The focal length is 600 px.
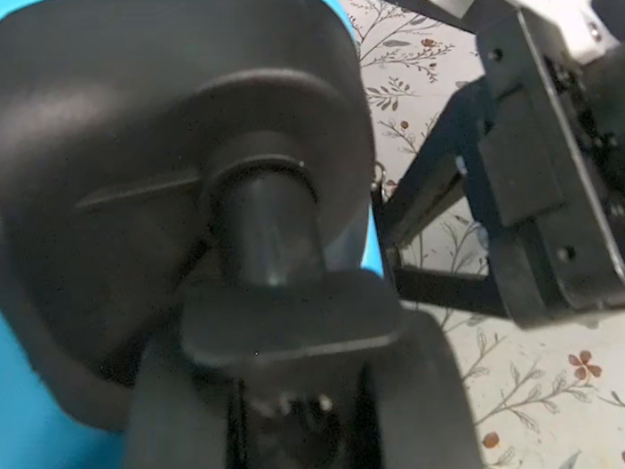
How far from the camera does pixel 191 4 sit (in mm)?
90

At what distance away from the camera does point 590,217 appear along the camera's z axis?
0.126 metres

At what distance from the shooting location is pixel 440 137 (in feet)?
0.598

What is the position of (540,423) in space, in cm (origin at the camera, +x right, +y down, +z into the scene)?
(10.3, 7.7, 29.0)

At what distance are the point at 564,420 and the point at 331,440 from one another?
0.854 ft

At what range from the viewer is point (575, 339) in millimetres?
315

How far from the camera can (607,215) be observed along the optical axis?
0.432 ft

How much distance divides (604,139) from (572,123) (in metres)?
0.015

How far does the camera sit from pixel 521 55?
0.136m

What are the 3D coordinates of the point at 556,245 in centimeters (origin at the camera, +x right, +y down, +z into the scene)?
(5.2, 0.1, 13.1)

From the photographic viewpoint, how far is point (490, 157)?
0.468 feet

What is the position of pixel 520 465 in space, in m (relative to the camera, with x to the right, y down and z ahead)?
(0.090, 0.091, 0.280)

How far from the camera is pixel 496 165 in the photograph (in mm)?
141

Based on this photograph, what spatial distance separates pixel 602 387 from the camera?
0.300 metres
